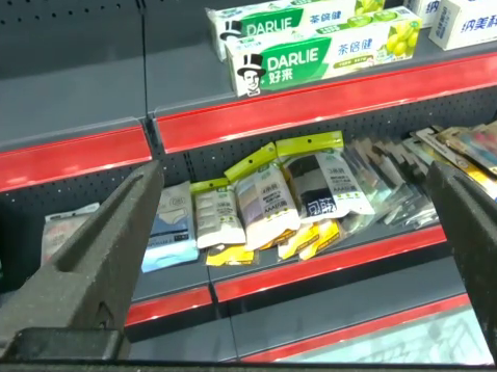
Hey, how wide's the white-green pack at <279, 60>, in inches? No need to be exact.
2 inches
